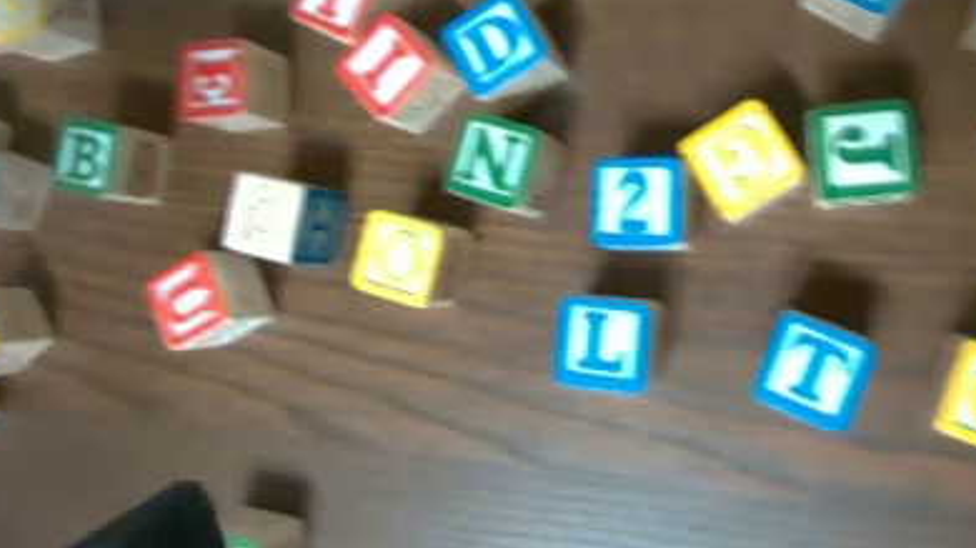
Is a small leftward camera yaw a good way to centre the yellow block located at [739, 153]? no
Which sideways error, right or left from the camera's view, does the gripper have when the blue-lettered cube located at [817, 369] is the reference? left
